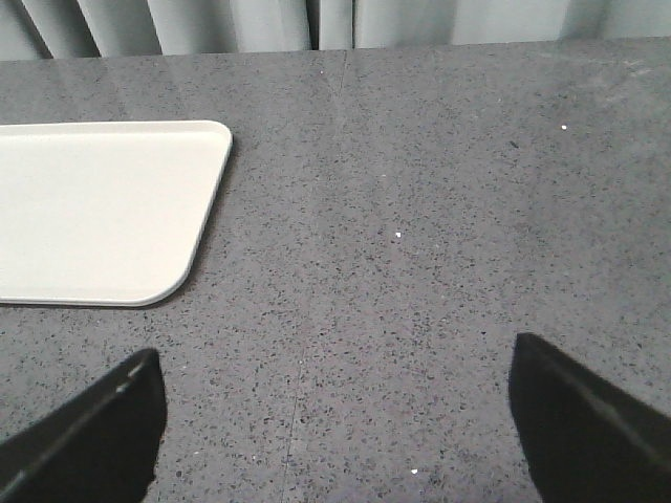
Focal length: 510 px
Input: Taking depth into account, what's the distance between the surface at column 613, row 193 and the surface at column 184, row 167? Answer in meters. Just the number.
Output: 0.376
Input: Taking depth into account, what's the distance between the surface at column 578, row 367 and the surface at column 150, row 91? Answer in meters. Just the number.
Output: 0.586
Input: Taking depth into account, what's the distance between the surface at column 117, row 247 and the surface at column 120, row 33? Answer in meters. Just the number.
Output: 0.361
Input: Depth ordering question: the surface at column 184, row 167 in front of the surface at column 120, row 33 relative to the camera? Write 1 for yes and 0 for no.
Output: 1
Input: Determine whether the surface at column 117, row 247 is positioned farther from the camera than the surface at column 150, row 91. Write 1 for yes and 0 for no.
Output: 0
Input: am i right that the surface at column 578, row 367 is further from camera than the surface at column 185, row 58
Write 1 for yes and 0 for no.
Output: 0
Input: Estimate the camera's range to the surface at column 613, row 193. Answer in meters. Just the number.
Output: 0.422
